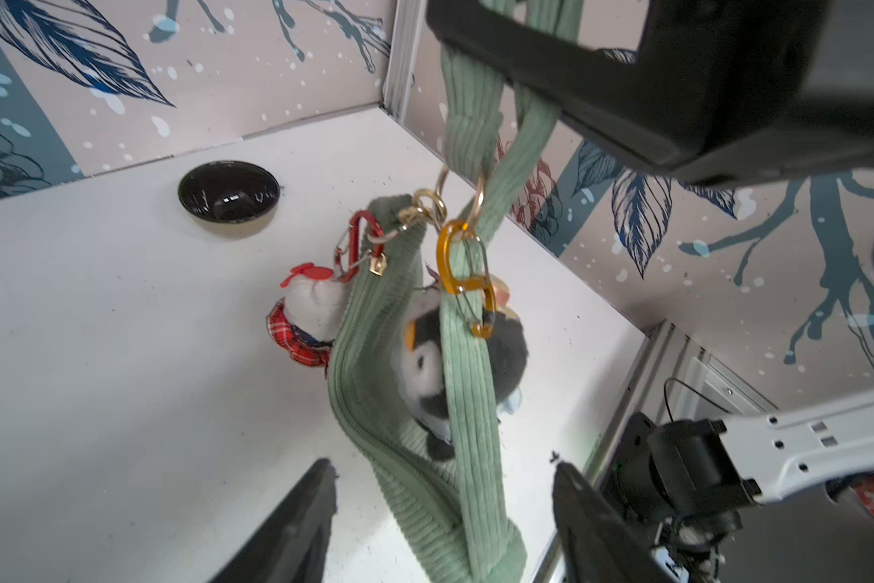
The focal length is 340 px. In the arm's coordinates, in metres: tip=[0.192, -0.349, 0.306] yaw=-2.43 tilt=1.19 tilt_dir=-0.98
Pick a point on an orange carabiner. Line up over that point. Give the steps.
Orange carabiner: at (445, 270)
Where the gripper would land: (356, 555)
Gap right in the image ≈ -0.007 m (measured parallel to the ground, though from here the point appears right of the landing spot)
Gap up in the image ≈ 0.051 m
Image right, in the arm's axes = (cos(yaw), sin(yaw)) = (cos(-2.43), sin(-2.43)) = (-0.757, -0.653)
Image up, in the arm's axes = (-sin(yaw), cos(yaw)) = (0.653, -0.757)
Move = gap right * image right + gap up * image up = -0.007 * (-0.757, -0.653) + 0.051 * (0.653, -0.757) = (0.039, -0.034) m
Target = tip + move = (0.192, -0.349) + (0.039, -0.034) = (0.231, -0.383) m
Length of the move = sqrt(0.039^2 + (-0.034)^2) = 0.052 m
Lined up before the move (within 0.02 m)? 0.052 >= 0.02, so no
